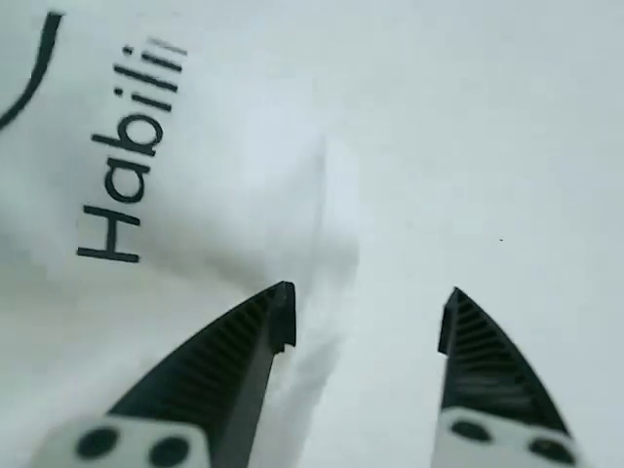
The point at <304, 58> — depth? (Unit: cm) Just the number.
17.2

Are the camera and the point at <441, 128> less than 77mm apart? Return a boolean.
False

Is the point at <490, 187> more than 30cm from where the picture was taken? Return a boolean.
False

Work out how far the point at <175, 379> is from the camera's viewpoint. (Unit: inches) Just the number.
3.6

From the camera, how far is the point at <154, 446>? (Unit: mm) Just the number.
72

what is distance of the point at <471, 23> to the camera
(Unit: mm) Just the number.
190

